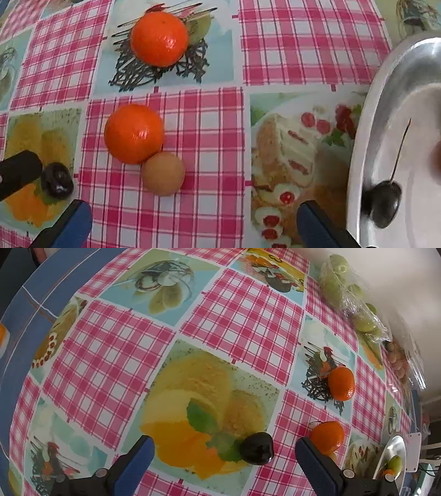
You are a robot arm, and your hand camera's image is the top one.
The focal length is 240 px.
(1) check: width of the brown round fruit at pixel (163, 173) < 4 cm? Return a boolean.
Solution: true
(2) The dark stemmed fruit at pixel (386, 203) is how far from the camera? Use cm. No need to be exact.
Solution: 9 cm
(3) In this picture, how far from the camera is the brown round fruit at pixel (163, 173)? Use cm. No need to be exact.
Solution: 13 cm
